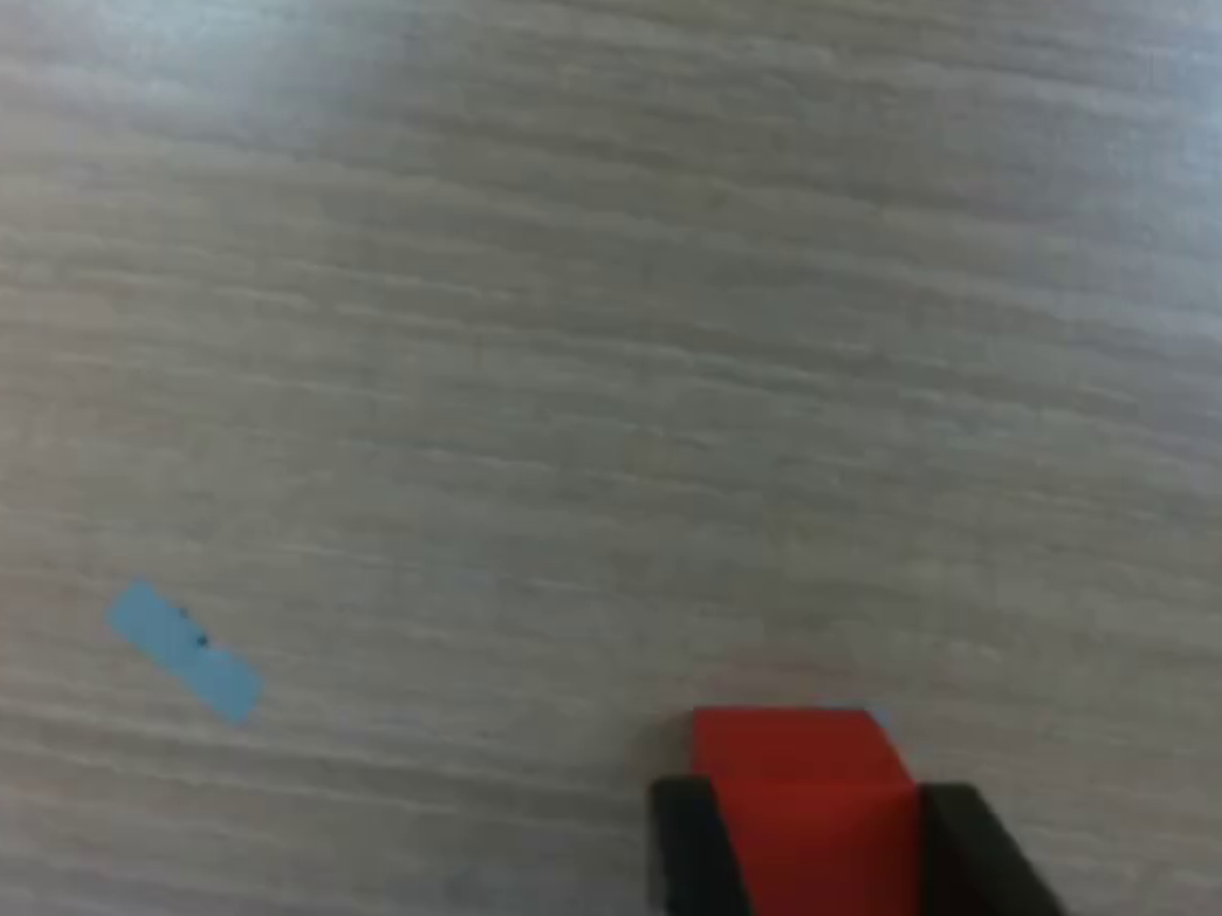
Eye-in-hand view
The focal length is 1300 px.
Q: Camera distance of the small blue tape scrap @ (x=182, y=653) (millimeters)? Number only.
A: 181
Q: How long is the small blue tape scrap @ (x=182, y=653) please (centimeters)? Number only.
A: 2.4
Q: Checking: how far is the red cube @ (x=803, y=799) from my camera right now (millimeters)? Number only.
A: 155
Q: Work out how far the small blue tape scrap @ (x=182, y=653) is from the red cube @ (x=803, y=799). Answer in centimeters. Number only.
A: 8.5
